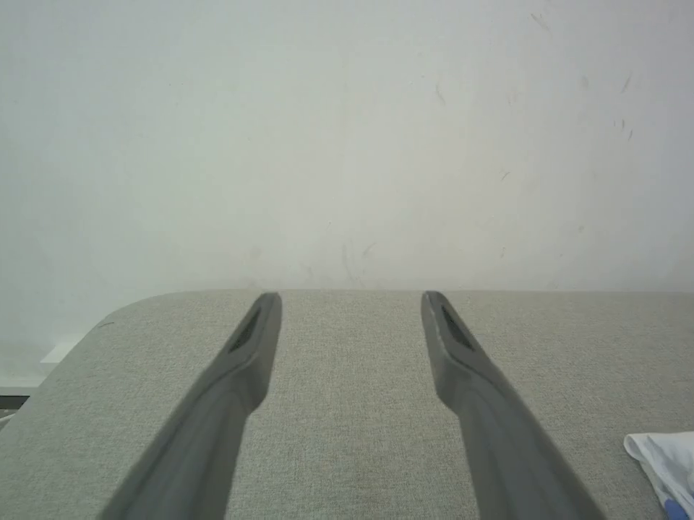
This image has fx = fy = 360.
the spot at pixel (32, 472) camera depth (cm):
24.0
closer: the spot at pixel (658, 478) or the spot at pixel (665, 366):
spot at pixel (658, 478)
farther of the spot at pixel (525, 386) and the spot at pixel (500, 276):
spot at pixel (500, 276)
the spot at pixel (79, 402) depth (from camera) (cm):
29.3
